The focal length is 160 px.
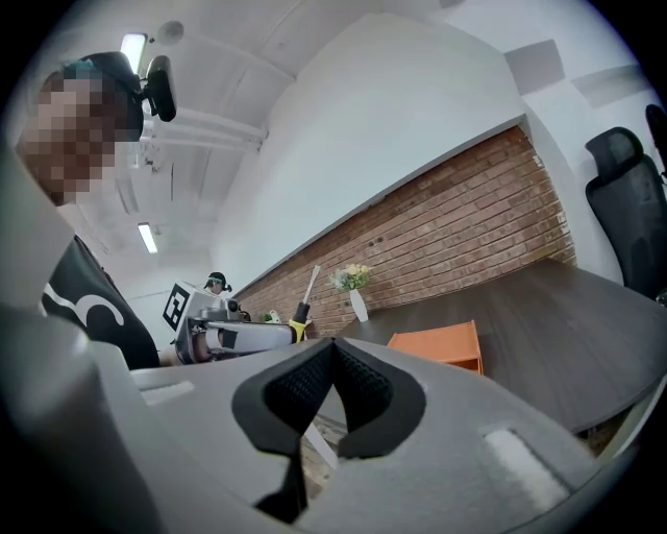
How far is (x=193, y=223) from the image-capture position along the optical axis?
2.678 m

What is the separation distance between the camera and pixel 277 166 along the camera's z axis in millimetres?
1336

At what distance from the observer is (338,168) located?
946mm

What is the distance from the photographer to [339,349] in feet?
0.300

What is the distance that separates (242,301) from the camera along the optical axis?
3.030 metres

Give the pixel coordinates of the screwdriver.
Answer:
(304, 301)

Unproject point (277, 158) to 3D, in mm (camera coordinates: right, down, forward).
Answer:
(-547, -1048, 1319)

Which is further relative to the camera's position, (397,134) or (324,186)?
(324,186)

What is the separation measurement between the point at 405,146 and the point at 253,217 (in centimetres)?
175.7

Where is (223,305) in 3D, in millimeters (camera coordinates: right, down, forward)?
(-159, 58, 196)

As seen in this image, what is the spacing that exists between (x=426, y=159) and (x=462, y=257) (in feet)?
1.762

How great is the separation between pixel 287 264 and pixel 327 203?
0.898 m

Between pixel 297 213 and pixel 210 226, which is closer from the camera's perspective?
pixel 297 213

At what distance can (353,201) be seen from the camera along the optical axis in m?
0.929

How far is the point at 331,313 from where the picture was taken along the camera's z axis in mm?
1388

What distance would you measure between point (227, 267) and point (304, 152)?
2.757 meters

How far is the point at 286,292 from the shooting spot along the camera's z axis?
181.1cm

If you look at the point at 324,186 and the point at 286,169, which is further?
the point at 286,169
